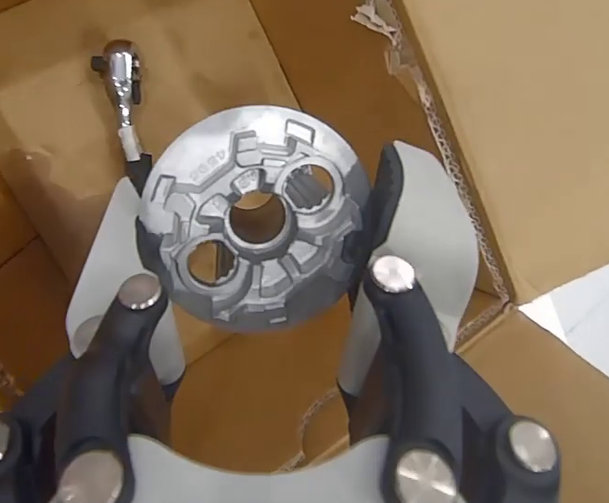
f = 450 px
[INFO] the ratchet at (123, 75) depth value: 272 millimetres.
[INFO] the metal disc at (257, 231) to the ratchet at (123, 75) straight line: 220 millimetres.
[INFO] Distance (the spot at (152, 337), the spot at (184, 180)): 36 millimetres.
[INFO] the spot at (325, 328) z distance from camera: 316 millimetres.
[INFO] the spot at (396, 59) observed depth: 227 millimetres.
